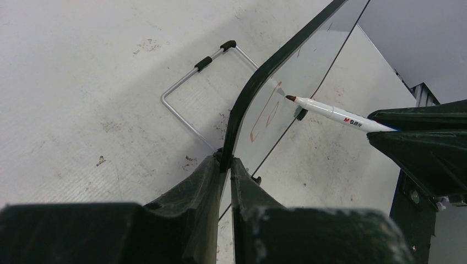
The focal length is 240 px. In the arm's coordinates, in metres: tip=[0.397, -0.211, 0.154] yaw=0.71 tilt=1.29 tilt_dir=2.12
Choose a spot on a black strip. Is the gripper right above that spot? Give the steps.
Black strip: pixel (206, 60)
Going straight down, the gripper lands at: (166, 189)
Offset right in the image ≈ 0.035 m
Offset up in the image ≈ 0.182 m
Image right, in the arm's axes = (cos(yaw), sin(yaw)) = (cos(0.71), sin(0.71)) = (0.758, 0.652)
Image up, in the arm's axes = (-sin(yaw), cos(yaw)) = (-0.652, 0.758)
Move = offset right · image right + offset up · image up = 0.035 · (0.758, 0.652) + 0.182 · (-0.652, 0.758) = (-0.092, 0.161) m
New position = tip + move = (0.397, -0.211) + (-0.092, 0.161) = (0.305, -0.050) m
Distance to move = √((-0.092)² + 0.161²) = 0.185 m
Lined up (within 0.02 m)? 0.185 ≥ 0.02, so no
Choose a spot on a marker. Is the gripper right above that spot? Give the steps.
Marker: pixel (337, 115)
Going straight down, the gripper lands at: (166, 189)
Offset right in the image ≈ 0.079 m
Offset up in the image ≈ 0.040 m
Image right, in the arm's axes = (cos(yaw), sin(yaw)) = (cos(0.71), sin(0.71)) = (0.758, 0.652)
Image up, in the arm's axes = (-sin(yaw), cos(yaw)) = (-0.652, 0.758)
Move = offset right · image right + offset up · image up = 0.079 · (0.758, 0.652) + 0.040 · (-0.652, 0.758) = (0.034, 0.082) m
New position = tip + move = (0.397, -0.211) + (0.034, 0.082) = (0.431, -0.129) m
Distance to move = √(0.034² + 0.082²) = 0.089 m
Lined up (within 0.02 m)? 0.089 ≥ 0.02, so no
